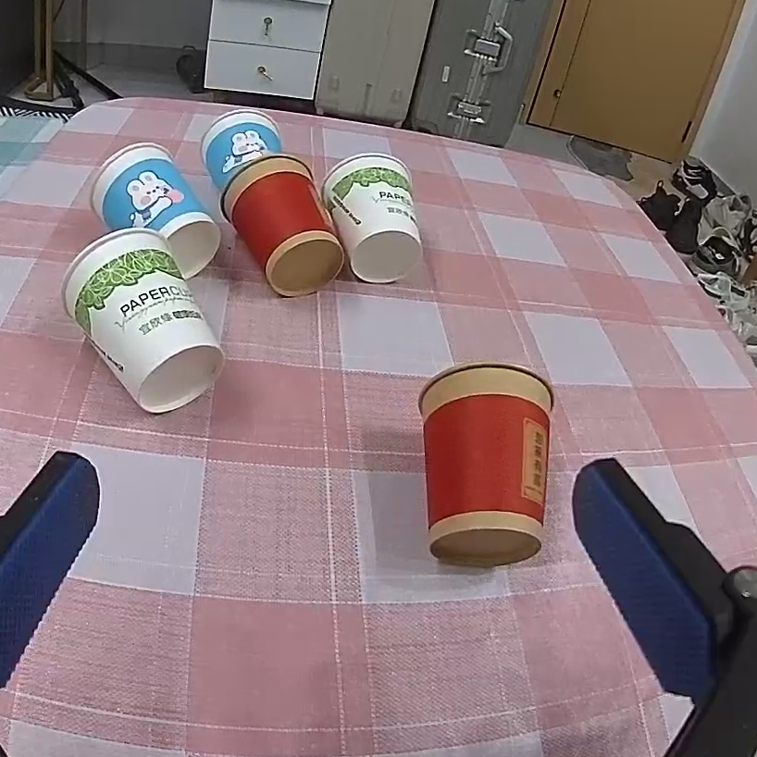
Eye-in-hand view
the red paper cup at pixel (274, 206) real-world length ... 10.4 centimeters
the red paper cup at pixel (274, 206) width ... 5.8 centimeters
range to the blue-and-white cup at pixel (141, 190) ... 36.8 centimeters
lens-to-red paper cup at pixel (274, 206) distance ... 38.7 centimeters
